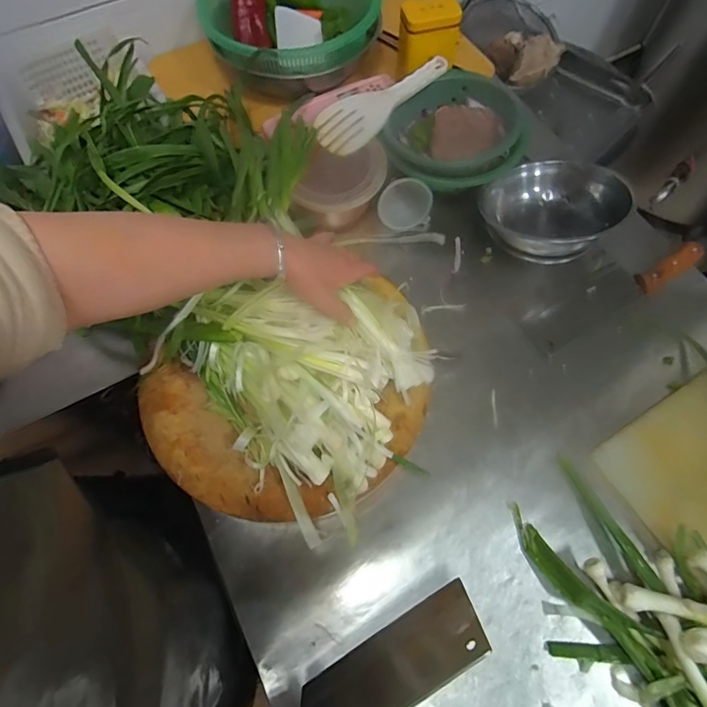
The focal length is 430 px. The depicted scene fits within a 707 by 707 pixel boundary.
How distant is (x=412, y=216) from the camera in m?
0.699

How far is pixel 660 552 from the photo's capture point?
0.498 metres

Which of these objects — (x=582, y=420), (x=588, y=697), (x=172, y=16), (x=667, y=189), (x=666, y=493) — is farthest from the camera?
(x=667, y=189)

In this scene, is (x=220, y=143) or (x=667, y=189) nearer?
(x=220, y=143)

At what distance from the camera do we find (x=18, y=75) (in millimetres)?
749

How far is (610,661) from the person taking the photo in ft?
1.517

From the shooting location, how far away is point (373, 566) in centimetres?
51.4

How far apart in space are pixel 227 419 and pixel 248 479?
75 mm

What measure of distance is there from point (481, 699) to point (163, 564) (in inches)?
14.46

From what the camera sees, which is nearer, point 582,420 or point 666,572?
point 666,572

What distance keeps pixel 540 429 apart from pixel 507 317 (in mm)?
167

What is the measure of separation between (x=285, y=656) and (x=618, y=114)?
1280 mm

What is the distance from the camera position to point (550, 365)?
60.2 centimetres

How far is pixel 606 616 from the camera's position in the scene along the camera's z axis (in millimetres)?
463

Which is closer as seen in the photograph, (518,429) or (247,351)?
(247,351)

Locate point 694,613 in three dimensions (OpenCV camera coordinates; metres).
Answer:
(0.342, 0.261, 0.431)

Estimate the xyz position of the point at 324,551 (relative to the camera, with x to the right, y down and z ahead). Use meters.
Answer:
(-0.036, 0.241, 0.525)

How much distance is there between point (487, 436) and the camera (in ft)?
1.857

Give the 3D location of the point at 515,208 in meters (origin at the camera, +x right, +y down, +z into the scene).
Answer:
(0.254, -0.228, 0.676)

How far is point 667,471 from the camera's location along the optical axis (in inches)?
20.52

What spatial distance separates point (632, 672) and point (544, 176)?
65.3 centimetres

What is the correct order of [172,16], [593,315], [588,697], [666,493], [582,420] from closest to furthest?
[588,697], [666,493], [582,420], [593,315], [172,16]

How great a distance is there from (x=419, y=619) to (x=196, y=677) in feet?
0.685
